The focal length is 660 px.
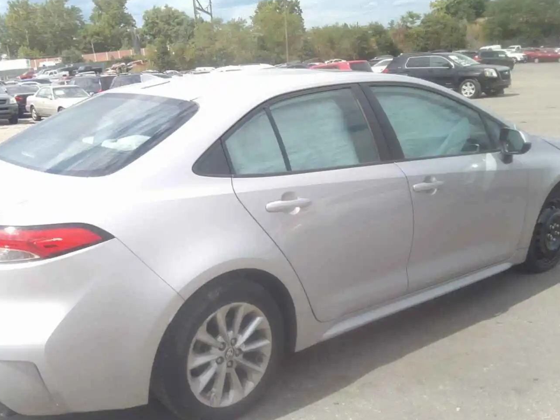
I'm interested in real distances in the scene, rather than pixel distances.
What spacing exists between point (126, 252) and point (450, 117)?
8.43 ft

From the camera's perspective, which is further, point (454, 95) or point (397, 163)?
point (454, 95)

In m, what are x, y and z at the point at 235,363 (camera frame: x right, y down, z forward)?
(-0.21, 0.74, 3.17)

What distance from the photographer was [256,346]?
3.23 m

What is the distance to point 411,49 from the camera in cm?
6535

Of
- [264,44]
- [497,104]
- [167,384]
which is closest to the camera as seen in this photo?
[167,384]

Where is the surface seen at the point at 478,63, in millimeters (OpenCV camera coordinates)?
(7938, -5897, 27156)

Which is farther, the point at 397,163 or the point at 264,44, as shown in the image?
the point at 264,44

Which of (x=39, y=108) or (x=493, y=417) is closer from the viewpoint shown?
(x=493, y=417)

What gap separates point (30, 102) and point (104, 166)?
24.1 m

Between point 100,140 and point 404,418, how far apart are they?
205 centimetres

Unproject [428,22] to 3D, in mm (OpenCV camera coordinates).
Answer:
(14938, -18865, 67677)

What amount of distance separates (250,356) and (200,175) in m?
0.93

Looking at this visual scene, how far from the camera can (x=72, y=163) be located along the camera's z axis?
3133 mm

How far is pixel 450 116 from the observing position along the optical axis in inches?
174

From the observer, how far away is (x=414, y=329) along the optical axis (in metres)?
4.33

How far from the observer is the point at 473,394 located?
3.50 meters

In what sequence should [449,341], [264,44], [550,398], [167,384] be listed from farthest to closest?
[264,44]
[449,341]
[550,398]
[167,384]

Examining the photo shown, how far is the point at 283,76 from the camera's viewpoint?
385 centimetres

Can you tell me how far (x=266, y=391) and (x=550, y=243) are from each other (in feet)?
9.26

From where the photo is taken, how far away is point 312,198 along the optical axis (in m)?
3.37

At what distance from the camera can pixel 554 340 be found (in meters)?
4.12

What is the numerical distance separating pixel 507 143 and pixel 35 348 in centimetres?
333
